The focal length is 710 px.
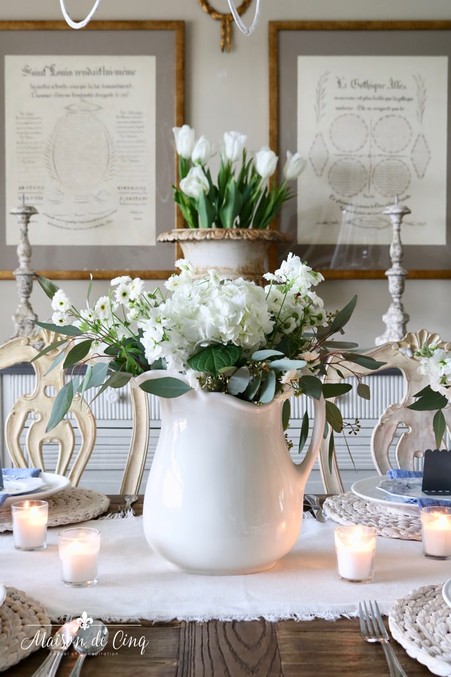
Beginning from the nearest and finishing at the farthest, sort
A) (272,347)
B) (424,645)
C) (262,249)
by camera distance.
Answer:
1. (424,645)
2. (272,347)
3. (262,249)

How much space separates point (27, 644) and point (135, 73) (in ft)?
6.79

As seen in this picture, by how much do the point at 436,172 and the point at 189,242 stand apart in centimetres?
91

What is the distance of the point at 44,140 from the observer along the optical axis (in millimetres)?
2365

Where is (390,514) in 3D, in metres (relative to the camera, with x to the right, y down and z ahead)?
(0.25, 0.26, 1.06)

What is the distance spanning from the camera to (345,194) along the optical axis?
2.38 m

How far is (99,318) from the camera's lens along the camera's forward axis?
0.84 metres

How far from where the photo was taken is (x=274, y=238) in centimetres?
208

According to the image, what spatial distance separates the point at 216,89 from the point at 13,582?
1.91 m

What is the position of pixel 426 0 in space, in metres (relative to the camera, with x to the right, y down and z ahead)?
(0.67, -1.12, 2.35)

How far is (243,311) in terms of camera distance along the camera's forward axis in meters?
0.77

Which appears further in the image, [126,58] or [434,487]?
[126,58]

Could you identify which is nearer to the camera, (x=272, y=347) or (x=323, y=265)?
(x=272, y=347)

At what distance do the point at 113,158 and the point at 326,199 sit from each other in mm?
729

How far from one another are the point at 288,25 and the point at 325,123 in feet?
1.10

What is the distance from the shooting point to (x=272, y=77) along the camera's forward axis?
2.33 metres

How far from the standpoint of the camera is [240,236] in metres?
2.00

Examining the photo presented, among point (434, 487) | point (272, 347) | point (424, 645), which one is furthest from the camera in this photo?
point (434, 487)

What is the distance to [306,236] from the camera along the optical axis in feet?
7.77

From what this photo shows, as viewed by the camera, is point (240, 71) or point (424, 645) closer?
point (424, 645)

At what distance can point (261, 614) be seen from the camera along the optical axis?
716 mm

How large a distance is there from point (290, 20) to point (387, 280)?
3.02ft

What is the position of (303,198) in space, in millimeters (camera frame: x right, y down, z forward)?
(261, -468, 2373)
